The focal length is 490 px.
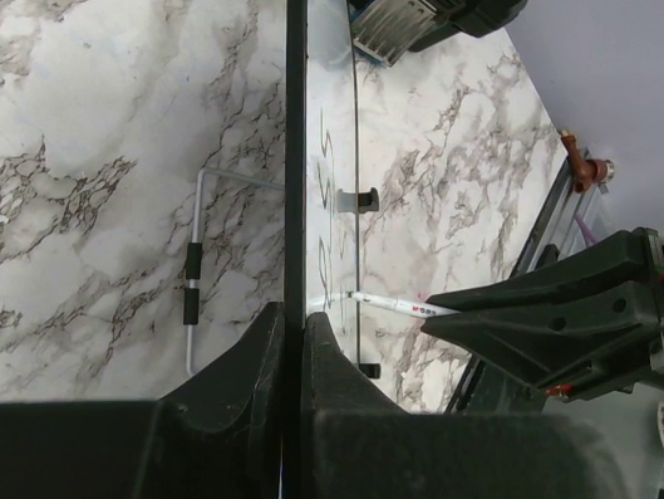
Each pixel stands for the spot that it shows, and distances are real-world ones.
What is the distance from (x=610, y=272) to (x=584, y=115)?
0.59 metres

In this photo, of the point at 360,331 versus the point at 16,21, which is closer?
the point at 16,21

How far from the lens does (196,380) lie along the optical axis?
0.09m

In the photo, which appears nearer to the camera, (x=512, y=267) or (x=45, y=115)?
(x=45, y=115)

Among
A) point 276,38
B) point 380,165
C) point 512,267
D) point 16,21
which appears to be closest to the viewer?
point 16,21

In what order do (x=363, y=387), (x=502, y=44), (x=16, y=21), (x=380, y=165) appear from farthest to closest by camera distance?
(x=502, y=44) → (x=380, y=165) → (x=16, y=21) → (x=363, y=387)

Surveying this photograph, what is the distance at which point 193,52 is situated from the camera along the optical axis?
374 millimetres

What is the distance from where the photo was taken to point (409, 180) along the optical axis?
519 millimetres

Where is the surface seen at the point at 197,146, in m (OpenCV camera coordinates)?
(-0.101, -0.077, 0.366)

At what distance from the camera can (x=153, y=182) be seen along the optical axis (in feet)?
1.12

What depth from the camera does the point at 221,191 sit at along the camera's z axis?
37.3 cm

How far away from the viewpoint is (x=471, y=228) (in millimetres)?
581

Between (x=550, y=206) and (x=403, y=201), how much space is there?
1.022ft

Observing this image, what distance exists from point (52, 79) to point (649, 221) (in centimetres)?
86.5

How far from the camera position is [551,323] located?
0.27 metres

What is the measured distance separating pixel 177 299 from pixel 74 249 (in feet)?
0.25

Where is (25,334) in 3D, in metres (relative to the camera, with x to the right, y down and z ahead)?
(-0.180, 0.050, 0.278)

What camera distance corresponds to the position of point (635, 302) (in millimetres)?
236

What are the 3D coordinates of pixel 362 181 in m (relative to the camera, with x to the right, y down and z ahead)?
(0.028, -0.065, 0.473)

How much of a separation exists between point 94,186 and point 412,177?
1.044ft

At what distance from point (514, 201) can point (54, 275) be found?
546 mm

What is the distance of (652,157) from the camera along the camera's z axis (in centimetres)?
74.5

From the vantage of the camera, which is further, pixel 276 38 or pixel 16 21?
pixel 276 38
